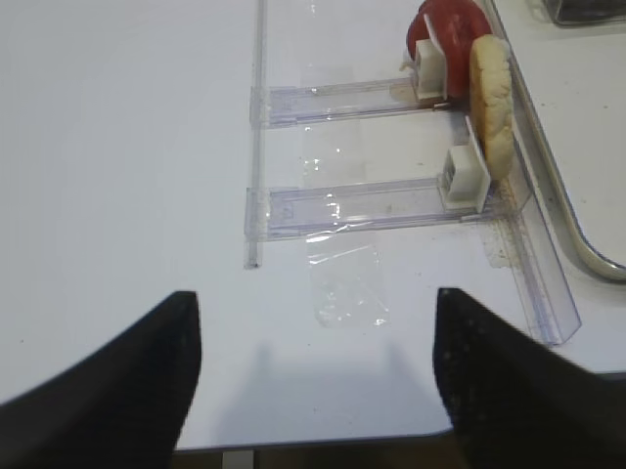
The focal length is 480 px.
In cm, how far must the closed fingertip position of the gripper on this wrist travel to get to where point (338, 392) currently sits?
15.7

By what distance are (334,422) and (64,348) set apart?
166 mm

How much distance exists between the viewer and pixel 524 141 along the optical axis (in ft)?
1.117

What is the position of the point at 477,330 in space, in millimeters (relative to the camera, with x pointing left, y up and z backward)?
(-32, -23, -93)

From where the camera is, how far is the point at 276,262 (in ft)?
1.006

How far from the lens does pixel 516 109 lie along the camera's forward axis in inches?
14.02

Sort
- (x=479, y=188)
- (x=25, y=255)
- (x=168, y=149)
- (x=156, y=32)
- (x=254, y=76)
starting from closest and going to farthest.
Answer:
(x=479, y=188) → (x=25, y=255) → (x=168, y=149) → (x=254, y=76) → (x=156, y=32)

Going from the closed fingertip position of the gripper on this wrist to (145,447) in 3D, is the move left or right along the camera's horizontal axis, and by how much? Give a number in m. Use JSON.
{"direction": "left", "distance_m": 0.031}

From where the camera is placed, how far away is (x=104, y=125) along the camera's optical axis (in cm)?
38.9

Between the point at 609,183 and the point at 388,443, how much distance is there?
216mm

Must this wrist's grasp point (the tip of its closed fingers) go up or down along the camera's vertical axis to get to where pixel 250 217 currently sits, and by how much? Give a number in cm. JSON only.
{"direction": "up", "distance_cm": 2.4}

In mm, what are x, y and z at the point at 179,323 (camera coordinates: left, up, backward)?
(29, -24, -103)

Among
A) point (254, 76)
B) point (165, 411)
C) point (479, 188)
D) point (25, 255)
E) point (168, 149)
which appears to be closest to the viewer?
point (165, 411)

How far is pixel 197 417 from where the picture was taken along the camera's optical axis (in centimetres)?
26.0

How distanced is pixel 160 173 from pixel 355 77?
0.566 ft

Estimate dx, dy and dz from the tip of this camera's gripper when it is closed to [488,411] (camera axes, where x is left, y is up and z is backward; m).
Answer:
(-0.031, -0.009, 0.032)

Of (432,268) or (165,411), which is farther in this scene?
(432,268)

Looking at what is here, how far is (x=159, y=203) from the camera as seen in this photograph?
1.117ft

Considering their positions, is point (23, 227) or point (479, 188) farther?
point (23, 227)

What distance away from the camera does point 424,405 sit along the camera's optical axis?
0.831ft

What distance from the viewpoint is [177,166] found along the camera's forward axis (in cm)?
35.8

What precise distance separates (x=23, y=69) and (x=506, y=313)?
44.9cm

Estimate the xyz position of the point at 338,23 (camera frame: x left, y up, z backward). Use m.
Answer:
(-0.022, 0.170, -0.434)

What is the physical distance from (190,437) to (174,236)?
127 millimetres

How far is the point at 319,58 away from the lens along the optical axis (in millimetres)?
411

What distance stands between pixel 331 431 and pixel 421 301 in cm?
8.9

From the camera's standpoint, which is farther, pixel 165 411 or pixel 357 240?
pixel 357 240
